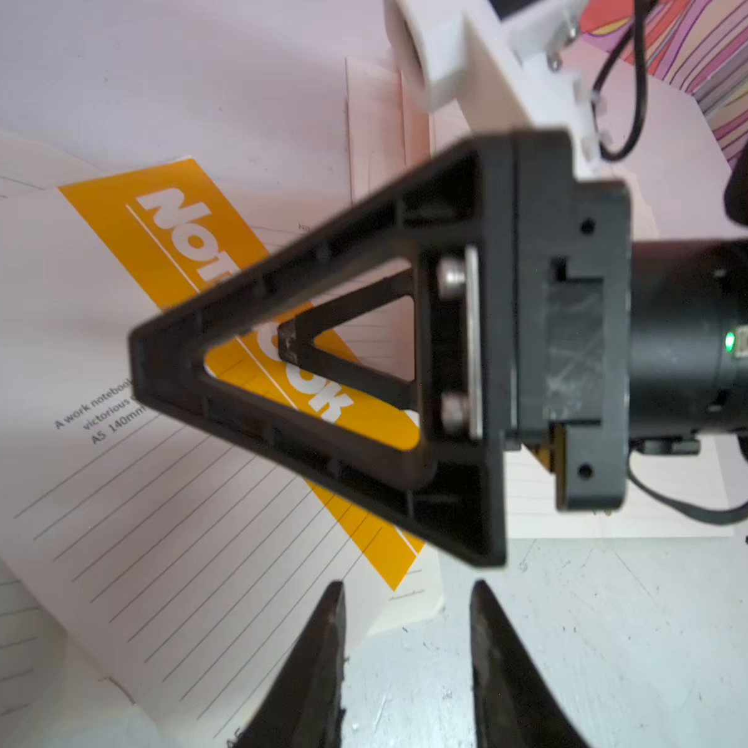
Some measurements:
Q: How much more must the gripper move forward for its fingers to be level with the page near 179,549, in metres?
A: 0.048 metres or so.
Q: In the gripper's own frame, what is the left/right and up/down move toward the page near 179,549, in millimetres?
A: Go 84 millimetres to the left and 39 millimetres down.
